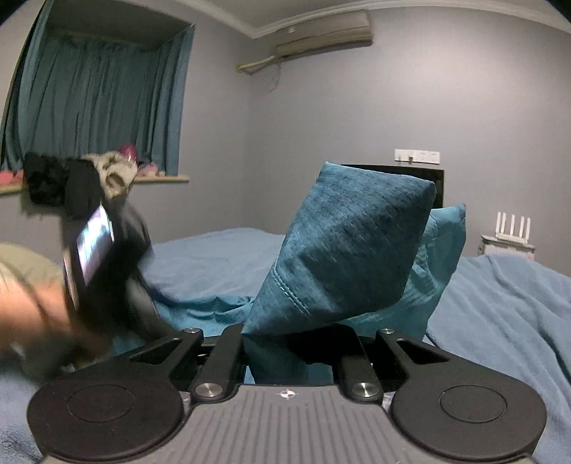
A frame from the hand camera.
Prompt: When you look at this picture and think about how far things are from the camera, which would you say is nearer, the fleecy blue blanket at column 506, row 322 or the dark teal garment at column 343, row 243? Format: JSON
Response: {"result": "dark teal garment"}

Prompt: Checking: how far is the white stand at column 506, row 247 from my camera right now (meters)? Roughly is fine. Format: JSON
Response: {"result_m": 1.3}

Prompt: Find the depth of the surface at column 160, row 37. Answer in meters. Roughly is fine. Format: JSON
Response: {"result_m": 1.5}

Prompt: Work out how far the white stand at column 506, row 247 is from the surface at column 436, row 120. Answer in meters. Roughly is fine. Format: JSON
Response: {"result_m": 1.0}

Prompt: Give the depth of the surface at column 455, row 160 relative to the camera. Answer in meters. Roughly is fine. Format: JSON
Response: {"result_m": 1.5}

